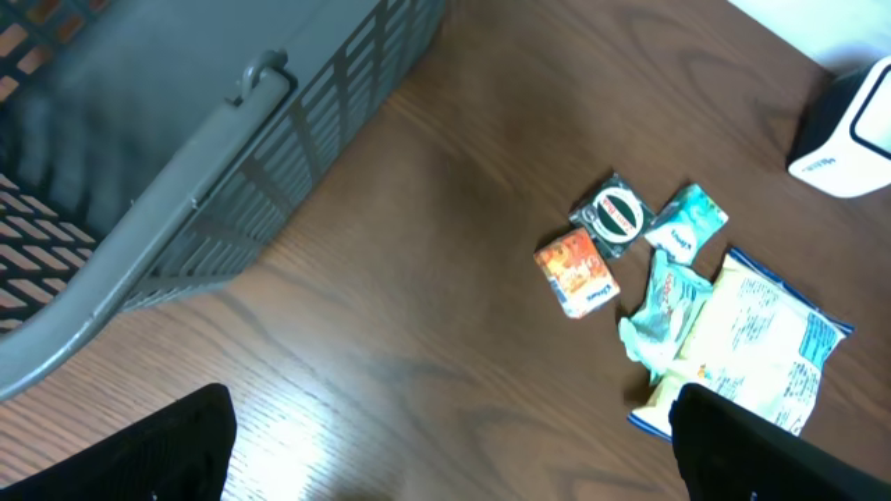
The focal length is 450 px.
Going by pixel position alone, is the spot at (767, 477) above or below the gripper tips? below
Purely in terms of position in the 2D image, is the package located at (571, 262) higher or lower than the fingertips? higher
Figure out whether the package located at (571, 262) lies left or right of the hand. right
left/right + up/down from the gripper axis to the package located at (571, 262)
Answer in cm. 11.7 cm right, then 12.7 cm down
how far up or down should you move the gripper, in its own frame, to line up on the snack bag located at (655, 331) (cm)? 19.1 cm down
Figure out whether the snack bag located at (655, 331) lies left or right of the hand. right
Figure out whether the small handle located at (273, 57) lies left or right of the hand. left
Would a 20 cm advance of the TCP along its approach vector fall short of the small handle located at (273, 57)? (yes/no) no
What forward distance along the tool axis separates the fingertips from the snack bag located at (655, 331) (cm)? approx. 28.8 cm
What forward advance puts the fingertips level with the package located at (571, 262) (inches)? approx. 12.3 in
